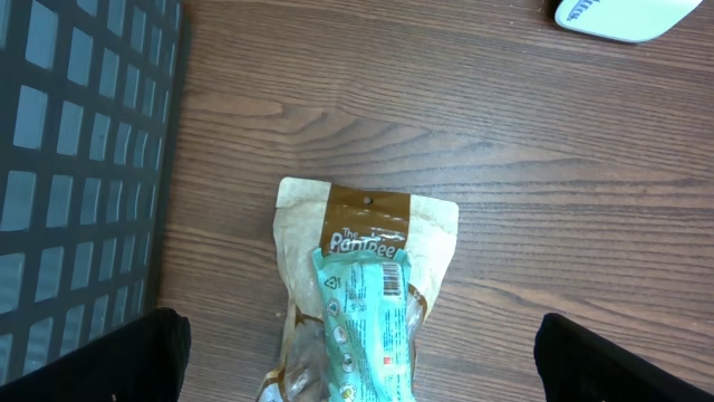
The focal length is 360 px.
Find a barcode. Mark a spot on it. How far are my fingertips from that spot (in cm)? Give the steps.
Where the fingertips would meet: pixel (354, 330), depth ≈ 9.5 cm
Barcode: pixel (391, 267), depth ≈ 27.5 cm
Forward = object depth − fingertip depth = 27.5 − 9.5 = 18.0 cm
Right of the fingertips ≈ 2.6 cm
Down from the fingertips ≈ 1.6 cm
Distance = √(forward² + right² + down²) = √(18.0² + 2.6² + 1.6²) = 18.3 cm
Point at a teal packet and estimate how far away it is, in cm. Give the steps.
Pixel: (363, 279)
Edge pixels: (324, 326), (406, 324)
Size in the image = √((406 − 324)² + (326 − 324)²) = 82 px
Physical size ≈ 6.0 cm
Distance = focal length × physical size / size in the image = 360 × 6.0 / 82 = 26.3 cm
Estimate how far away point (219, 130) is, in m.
0.32
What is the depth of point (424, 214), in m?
0.30
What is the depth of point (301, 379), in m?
0.28
